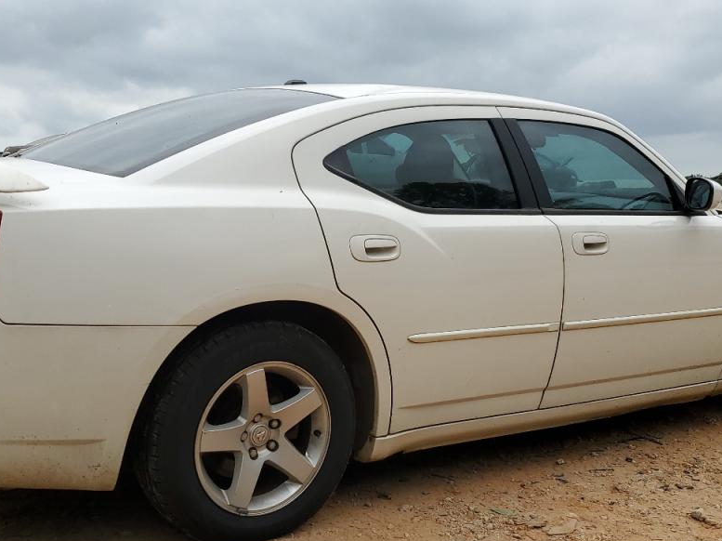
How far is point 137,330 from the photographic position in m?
2.70

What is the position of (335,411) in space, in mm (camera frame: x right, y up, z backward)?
(-82, -458, -3136)

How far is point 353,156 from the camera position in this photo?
331cm

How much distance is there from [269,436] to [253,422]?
0.25 ft

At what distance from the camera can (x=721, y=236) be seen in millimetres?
4385

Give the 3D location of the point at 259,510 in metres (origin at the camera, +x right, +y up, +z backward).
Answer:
(-0.32, -0.76, -3.04)

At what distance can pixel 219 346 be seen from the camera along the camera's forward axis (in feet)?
9.35

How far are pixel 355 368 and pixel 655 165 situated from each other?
1859 millimetres

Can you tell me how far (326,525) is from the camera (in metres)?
3.28

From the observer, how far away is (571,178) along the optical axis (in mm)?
3946

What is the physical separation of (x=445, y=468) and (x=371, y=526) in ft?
2.37

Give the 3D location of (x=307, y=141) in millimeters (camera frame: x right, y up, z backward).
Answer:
(-178, 422, -3219)

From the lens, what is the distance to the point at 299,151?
10.5 ft

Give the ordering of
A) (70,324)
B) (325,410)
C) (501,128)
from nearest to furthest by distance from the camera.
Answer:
(70,324), (325,410), (501,128)

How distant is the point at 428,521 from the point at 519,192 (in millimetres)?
1289

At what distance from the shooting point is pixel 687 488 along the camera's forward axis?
384 cm

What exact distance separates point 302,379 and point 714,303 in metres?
2.17

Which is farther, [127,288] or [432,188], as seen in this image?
[432,188]

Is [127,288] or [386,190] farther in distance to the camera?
[386,190]

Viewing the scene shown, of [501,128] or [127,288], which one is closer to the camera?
[127,288]

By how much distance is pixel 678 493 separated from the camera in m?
3.79

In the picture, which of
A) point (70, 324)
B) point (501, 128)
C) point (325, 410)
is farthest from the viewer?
point (501, 128)

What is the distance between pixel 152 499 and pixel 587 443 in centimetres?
222
